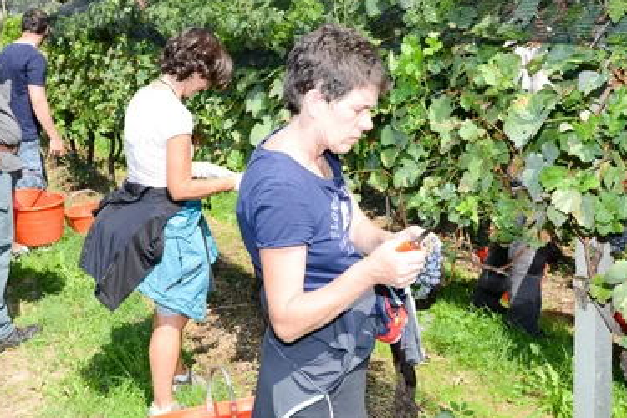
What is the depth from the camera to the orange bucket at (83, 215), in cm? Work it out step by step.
Edges: (91, 189), (73, 232)
Physical size across the line of sight ≈ 37.4 cm
Size in pixels = √((91 − 73)² + (232 − 189)²) = 47 px
Focal length ≈ 780 px
Distance = focal length × physical size / size in pixels = 780 × 37.4 / 47 = 620.7 cm
